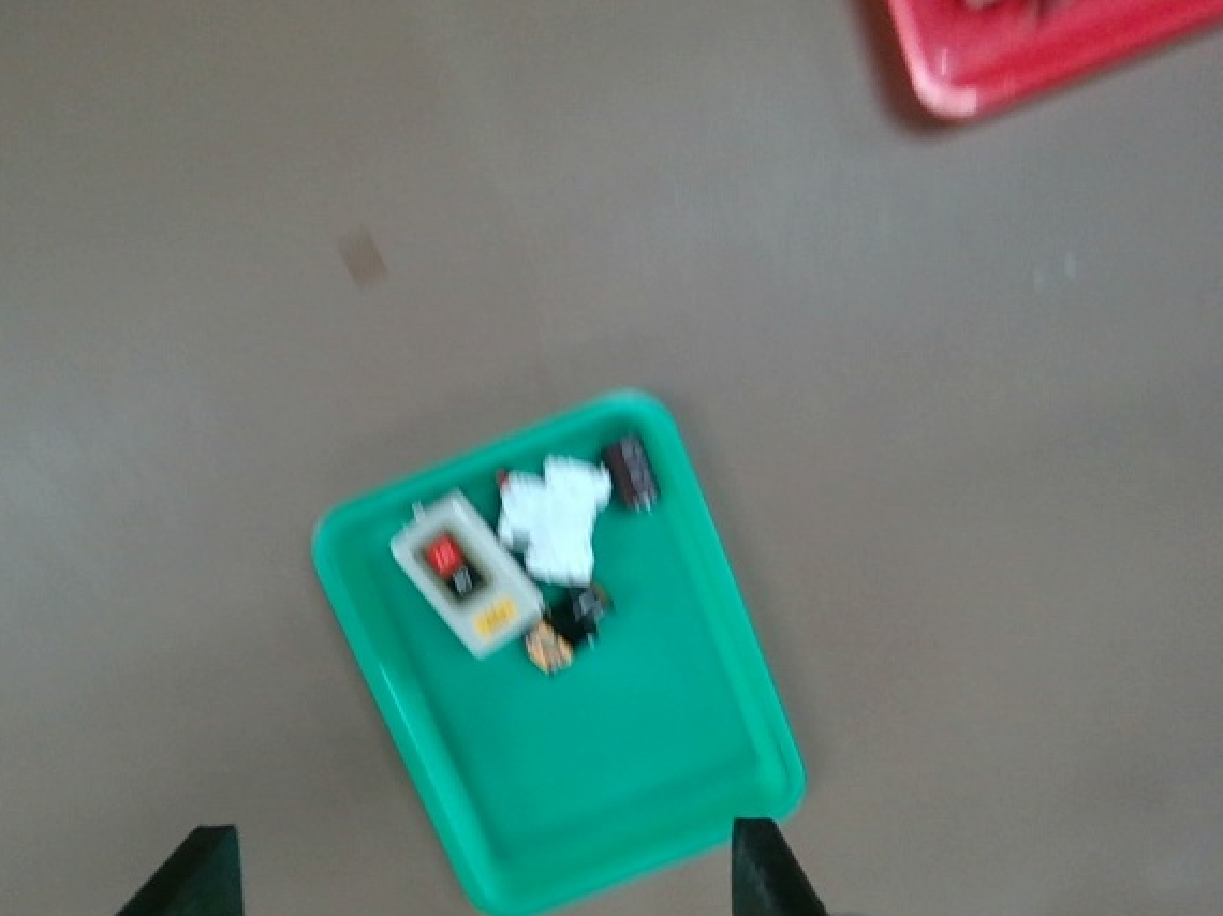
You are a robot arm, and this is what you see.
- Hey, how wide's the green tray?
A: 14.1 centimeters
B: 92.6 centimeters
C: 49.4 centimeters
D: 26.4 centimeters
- D
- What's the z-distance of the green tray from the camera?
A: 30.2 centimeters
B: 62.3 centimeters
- B
